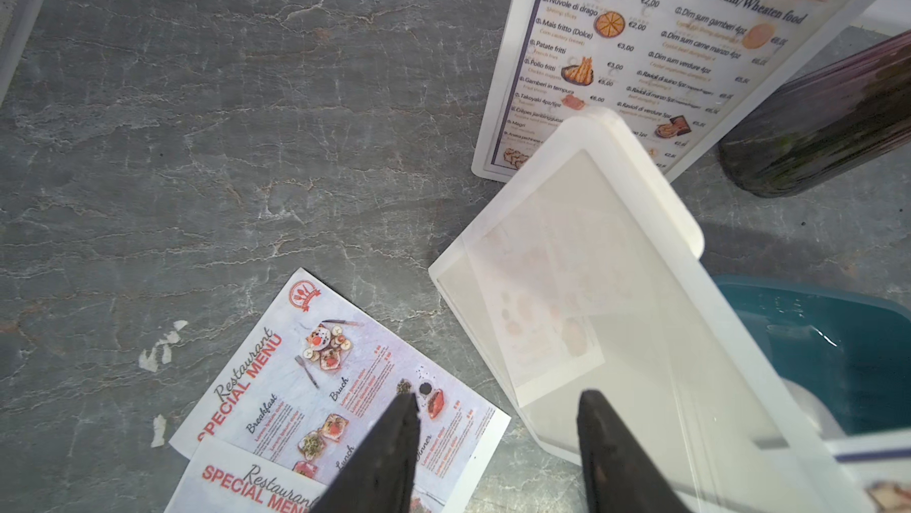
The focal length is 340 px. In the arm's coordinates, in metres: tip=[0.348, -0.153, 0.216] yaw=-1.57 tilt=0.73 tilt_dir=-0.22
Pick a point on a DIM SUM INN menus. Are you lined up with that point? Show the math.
DIM SUM INN menus: pixel (665, 17)
Where the gripper would land, going straight down: (445, 343)
Error right in the picture ≈ 0.101 m
Error up in the picture ≈ 0.169 m
Picture right, in the arm's axes = (cos(yaw), sin(yaw)) = (cos(-1.57), sin(-1.57)) = (0.001, -1.000)
Picture up, in the arm's axes = (-sin(yaw), cos(yaw)) = (1.000, 0.001)
Move = error right × picture right + error up × picture up = 0.101 × (0.001, -1.000) + 0.169 × (1.000, 0.001) = (0.169, -0.101) m
Goal = tip + move = (0.348, -0.153) + (0.169, -0.101) = (0.517, -0.254) m
Length of the move = √(0.169² + (-0.101)²) = 0.197 m
Lined up (within 0.02 m)? 0.197 ≥ 0.02, so no
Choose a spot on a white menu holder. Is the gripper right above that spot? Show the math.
White menu holder: pixel (577, 288)
Where the gripper would land, going straight down: (445, 343)
Error right in the picture ≈ 0.045 m
Error up in the picture ≈ 0.035 m
Picture right, in the arm's axes = (cos(yaw), sin(yaw)) = (cos(-1.57), sin(-1.57)) = (0.001, -1.000)
Picture up, in the arm's axes = (-sin(yaw), cos(yaw)) = (1.000, 0.001)
Move = error right × picture right + error up × picture up = 0.045 × (0.001, -1.000) + 0.035 × (1.000, 0.001) = (0.035, -0.045) m
Goal = tip + move = (0.348, -0.153) + (0.035, -0.045) = (0.383, -0.198) m
Length of the move = √(0.035² + (-0.045)²) = 0.057 m
Lined up (within 0.02 m)? 0.057 ≥ 0.02, so no
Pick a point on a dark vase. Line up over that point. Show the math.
Dark vase: pixel (891, 93)
Where the gripper would land, going straight down: (445, 343)
Error right in the picture ≈ 0.305 m
Error up in the picture ≈ 0.168 m
Picture right, in the arm's axes = (cos(yaw), sin(yaw)) = (cos(-1.57), sin(-1.57)) = (0.001, -1.000)
Picture up, in the arm's axes = (-sin(yaw), cos(yaw)) = (1.000, 0.001)
Move = error right × picture right + error up × picture up = 0.305 × (0.001, -1.000) + 0.168 × (1.000, 0.001) = (0.168, -0.305) m
Goal = tip + move = (0.348, -0.153) + (0.168, -0.305) = (0.516, -0.458) m
Length of the move = √(0.168² + (-0.305)²) = 0.348 m
Lined up to begin with (within 0.02 m)? 0.348 ≥ 0.02, so no
